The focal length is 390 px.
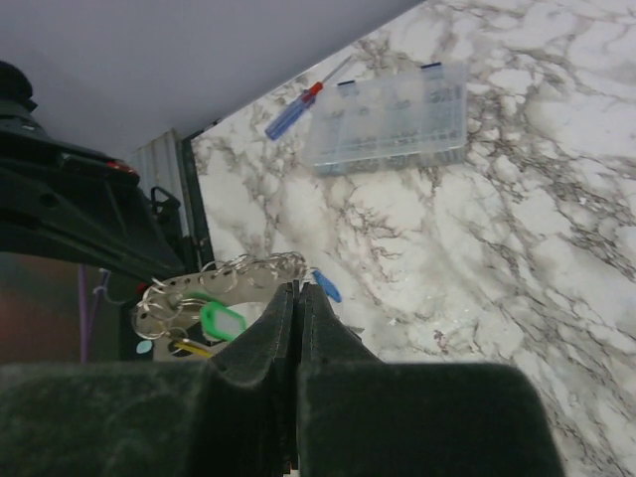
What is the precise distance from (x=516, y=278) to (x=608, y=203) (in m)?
0.117

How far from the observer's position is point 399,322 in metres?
0.388

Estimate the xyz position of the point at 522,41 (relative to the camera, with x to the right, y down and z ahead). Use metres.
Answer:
(0.273, -0.272, 0.523)

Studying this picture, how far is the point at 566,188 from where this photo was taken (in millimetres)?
394

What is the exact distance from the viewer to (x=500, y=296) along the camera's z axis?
0.364 metres

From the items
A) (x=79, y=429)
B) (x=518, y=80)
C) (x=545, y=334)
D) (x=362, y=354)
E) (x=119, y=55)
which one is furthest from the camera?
(x=119, y=55)

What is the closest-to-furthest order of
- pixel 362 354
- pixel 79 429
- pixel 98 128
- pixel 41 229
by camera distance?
1. pixel 79 429
2. pixel 362 354
3. pixel 41 229
4. pixel 98 128

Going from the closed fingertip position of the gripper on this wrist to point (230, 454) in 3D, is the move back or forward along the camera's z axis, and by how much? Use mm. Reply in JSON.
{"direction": "back", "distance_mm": 104}

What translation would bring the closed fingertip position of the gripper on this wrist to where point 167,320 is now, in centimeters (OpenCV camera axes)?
(-8.7, 2.8, 8.5)

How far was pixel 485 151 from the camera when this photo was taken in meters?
0.453

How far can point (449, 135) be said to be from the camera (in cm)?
43.6

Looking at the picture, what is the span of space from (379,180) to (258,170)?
196mm

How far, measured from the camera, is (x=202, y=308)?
24.4cm

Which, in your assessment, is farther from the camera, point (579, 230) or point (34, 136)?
point (579, 230)

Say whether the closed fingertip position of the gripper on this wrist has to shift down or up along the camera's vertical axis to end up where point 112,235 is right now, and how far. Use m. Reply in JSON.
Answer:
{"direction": "up", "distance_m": 0.023}

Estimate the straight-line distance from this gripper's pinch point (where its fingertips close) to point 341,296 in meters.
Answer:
0.281

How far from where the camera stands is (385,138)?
48.8 cm

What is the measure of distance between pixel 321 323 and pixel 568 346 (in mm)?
312

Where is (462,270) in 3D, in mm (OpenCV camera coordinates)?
(142, 29, 390)

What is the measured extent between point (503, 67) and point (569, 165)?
18.6 cm

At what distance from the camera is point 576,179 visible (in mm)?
395

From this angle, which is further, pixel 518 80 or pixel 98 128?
pixel 98 128

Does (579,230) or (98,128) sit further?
(98,128)

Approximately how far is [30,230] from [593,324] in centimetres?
41.4

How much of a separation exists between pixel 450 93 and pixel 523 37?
167mm

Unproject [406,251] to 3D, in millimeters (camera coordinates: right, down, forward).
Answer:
(93, 11, 425)

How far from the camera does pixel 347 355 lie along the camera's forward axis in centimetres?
7.8
